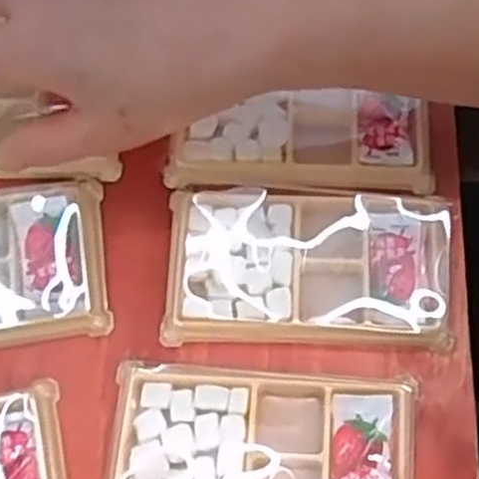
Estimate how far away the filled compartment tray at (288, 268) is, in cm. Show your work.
Edges: (167, 272), (450, 272)
True span ≈ 13.8 cm
Apparent span = 450 - 167 = 283 px
Focal length ≈ 770 px
Depth = focal length × true span / apparent span = 770 × 13.8 / 283 = 37.5 cm
